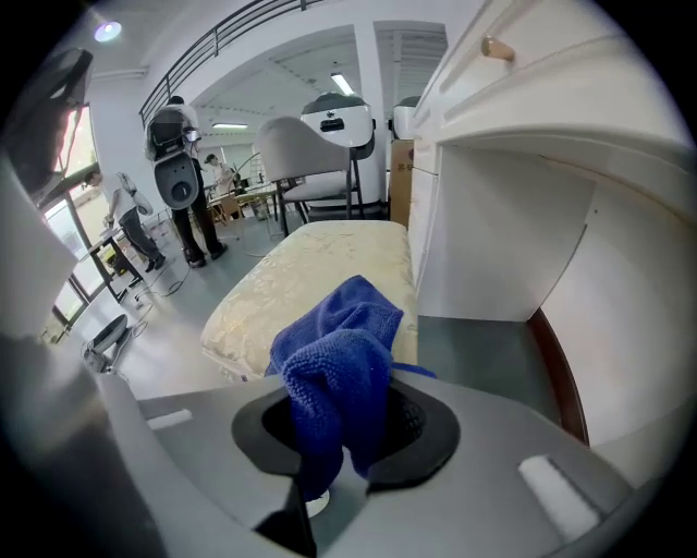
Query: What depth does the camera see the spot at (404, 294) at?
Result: Around 17 centimetres.
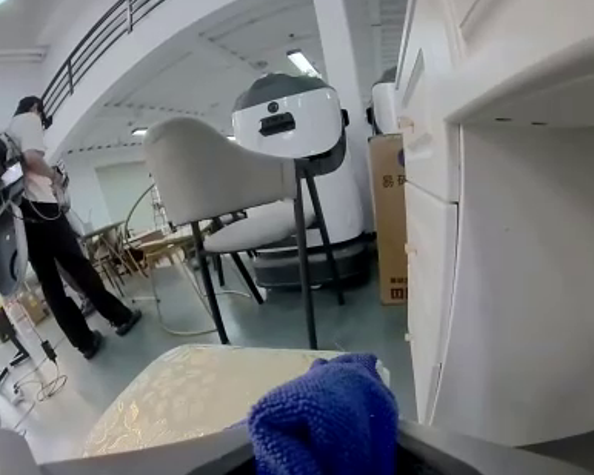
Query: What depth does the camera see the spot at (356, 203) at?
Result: Around 119 centimetres.
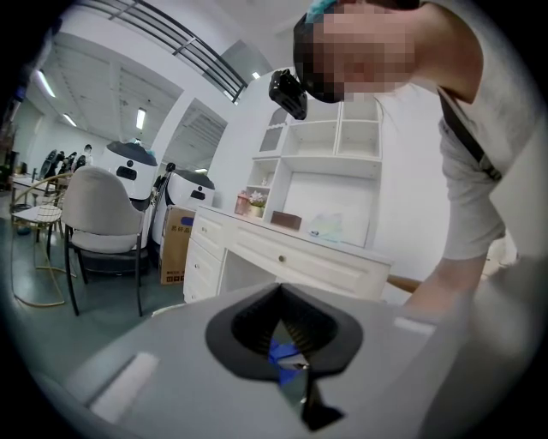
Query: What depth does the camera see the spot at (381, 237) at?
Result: Around 63 centimetres.
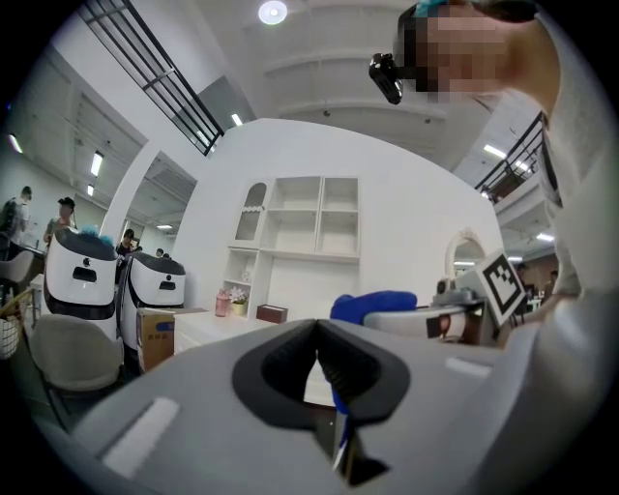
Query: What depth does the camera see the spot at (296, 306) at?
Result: Around 109 centimetres.
